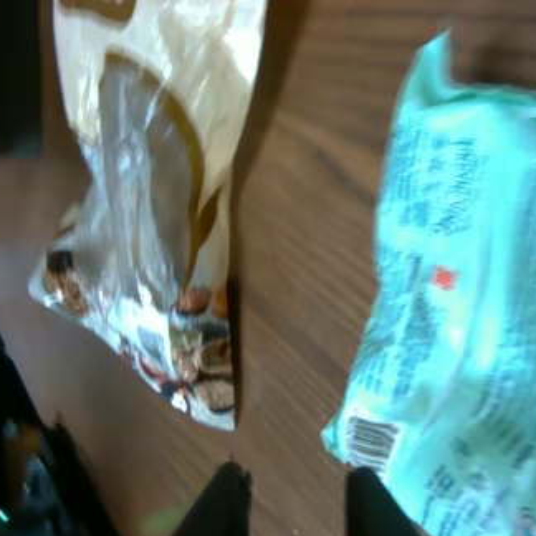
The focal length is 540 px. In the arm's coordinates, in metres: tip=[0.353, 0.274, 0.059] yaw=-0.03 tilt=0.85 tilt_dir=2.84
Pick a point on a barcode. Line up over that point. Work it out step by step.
Barcode: at (371, 435)
Where the gripper would land: (456, 417)
Error right in the picture ≈ -0.026 m
Error up in the picture ≈ -0.014 m
Picture right, in the arm's axes = (cos(yaw), sin(yaw)) = (cos(-0.03), sin(-0.03)) = (1.000, -0.030)
Picture up, in the arm's axes = (-sin(yaw), cos(yaw)) = (0.030, 1.000)
Move = error right × picture right + error up × picture up = -0.026 × (1.000, -0.030) + (-0.014) × (0.030, 1.000) = (-0.026, -0.013) m
Target = tip + move = (0.353, 0.274) + (-0.026, -0.013) = (0.327, 0.261) m
Length of the move = √((-0.026)² + (-0.013)²) = 0.029 m
Lined up to begin with (within 0.02 m)? 0.029 ≥ 0.02, so no
